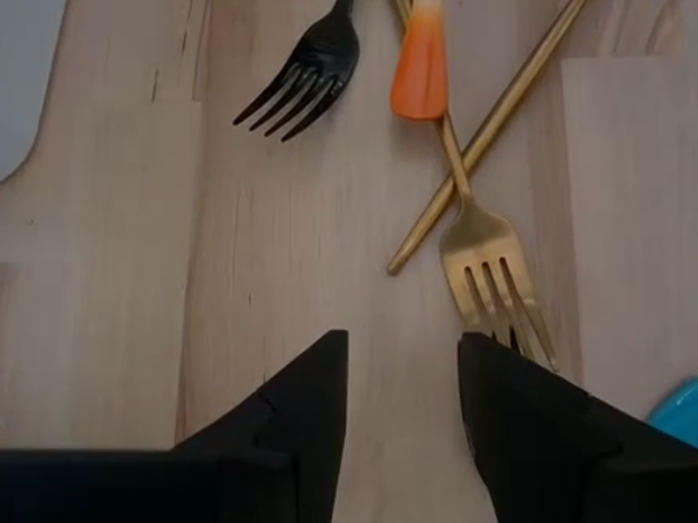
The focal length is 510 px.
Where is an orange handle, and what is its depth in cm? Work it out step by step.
Pixel: (419, 64)
Endpoints: (401, 54), (446, 54)
Span in pixels = 446 - 401 = 45 px
True span ≈ 1.6 cm
Distance from the camera = focal length · true span / span in pixels = 510 · 1.6 / 45 = 18.1 cm
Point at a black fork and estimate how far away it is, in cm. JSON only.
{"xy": [306, 78], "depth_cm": 19.2}
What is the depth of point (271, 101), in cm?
19.5
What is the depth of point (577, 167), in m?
0.18
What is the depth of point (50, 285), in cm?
18.8
